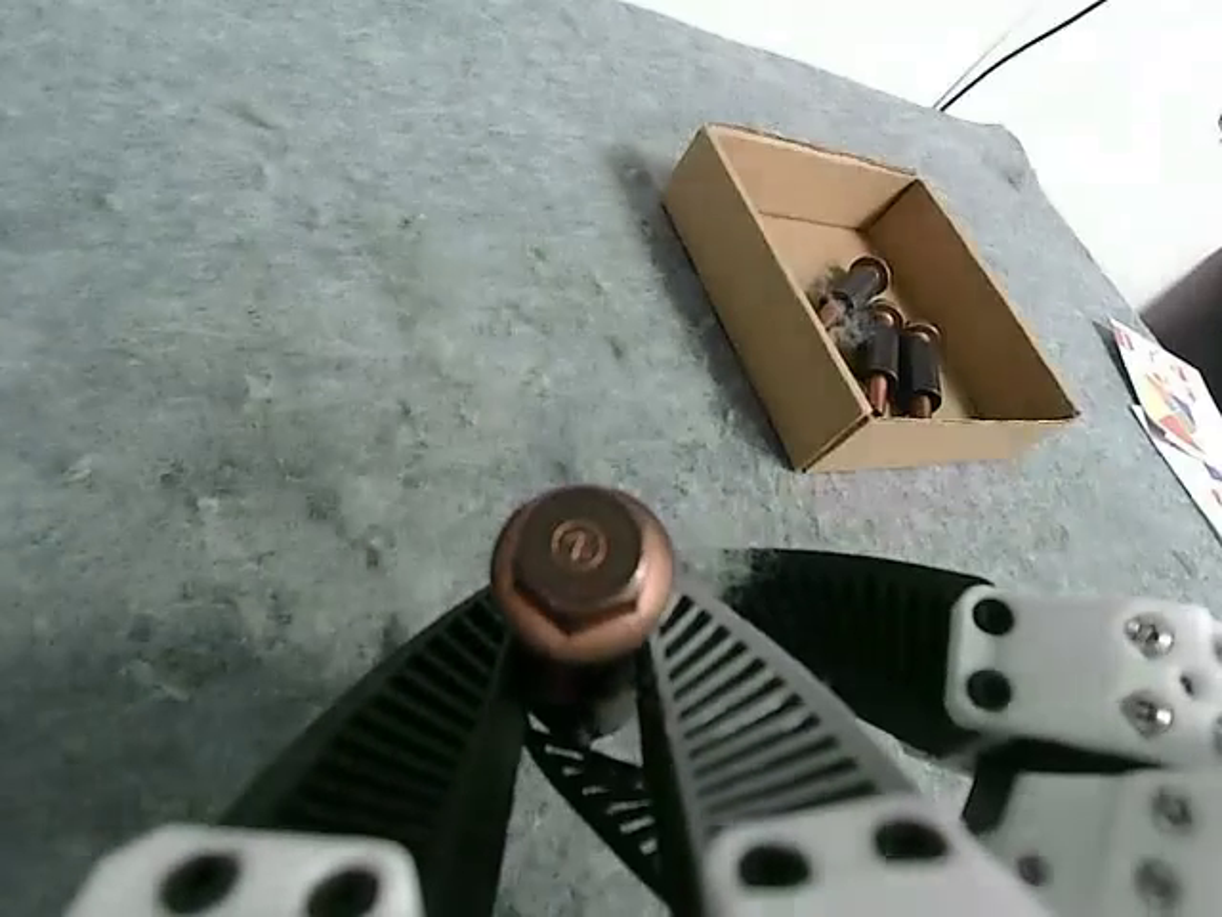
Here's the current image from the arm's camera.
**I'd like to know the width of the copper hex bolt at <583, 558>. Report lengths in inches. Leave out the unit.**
1

